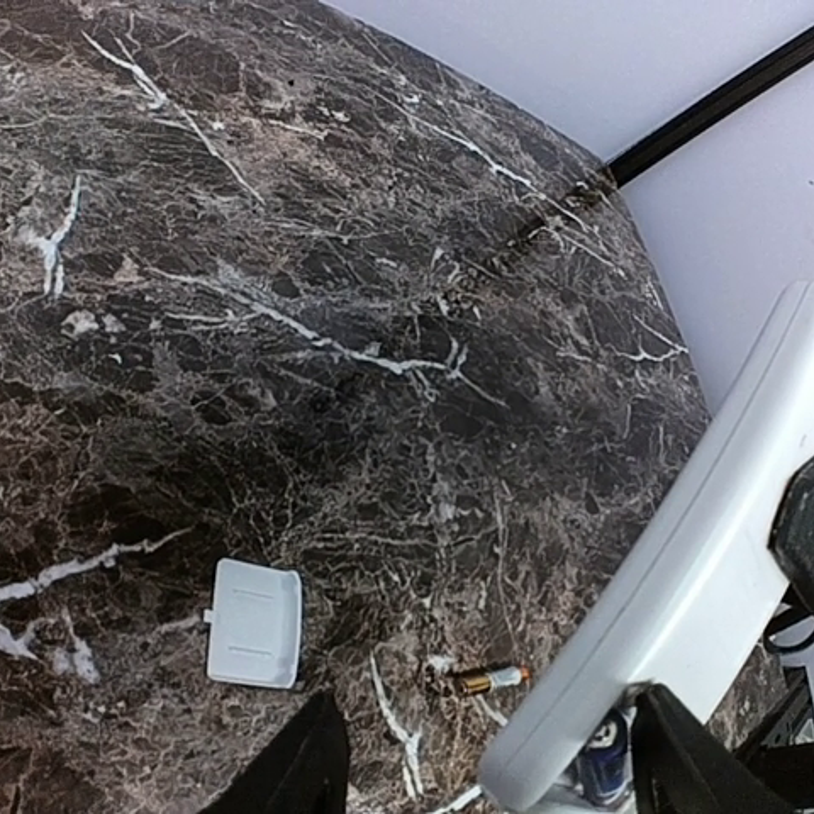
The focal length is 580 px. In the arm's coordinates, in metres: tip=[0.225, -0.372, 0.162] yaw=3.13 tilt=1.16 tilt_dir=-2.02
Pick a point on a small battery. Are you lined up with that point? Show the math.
Small battery: at (602, 758)
Spot straight below the gripper: (491, 717)
Error right in the picture: about 0.015 m
Error up in the picture: about -0.009 m
Picture right, in the arm's axes = (cos(yaw), sin(yaw)) = (cos(3.13), sin(3.13)) = (-1.000, 0.012)
Picture up, in the arm's axes = (-sin(yaw), cos(yaw)) = (-0.012, -1.000)
Move = error right * picture right + error up * picture up = 0.015 * (-1.000, 0.012) + (-0.009) * (-0.012, -1.000) = (-0.015, 0.009) m
Goal = tip + move = (0.225, -0.372) + (-0.015, 0.009) = (0.210, -0.363) m
Distance to move = sqrt((-0.015)^2 + 0.009^2) = 0.017 m
Lined up (within 0.02 m)? 0.017 < 0.02, so yes
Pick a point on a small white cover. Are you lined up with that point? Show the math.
Small white cover: at (256, 618)
Spot straight below the gripper: (491, 717)
Error right in the picture: about 0.013 m (measured in the arm's xy plane; from this camera angle, the point appears left of the landing spot)
Error up in the picture: about 0.040 m
Picture right, in the arm's axes = (cos(yaw), sin(yaw)) = (cos(3.13), sin(3.13)) = (-1.000, 0.012)
Picture up, in the arm's axes = (-sin(yaw), cos(yaw)) = (-0.012, -1.000)
Move = error right * picture right + error up * picture up = 0.013 * (-1.000, 0.012) + 0.040 * (-0.012, -1.000) = (-0.013, -0.040) m
Goal = tip + move = (0.225, -0.372) + (-0.013, -0.040) = (0.212, -0.412) m
Distance to move = sqrt((-0.013)^2 + (-0.040)^2) = 0.042 m
Lined up (within 0.02 m)? 0.042 >= 0.02, so no
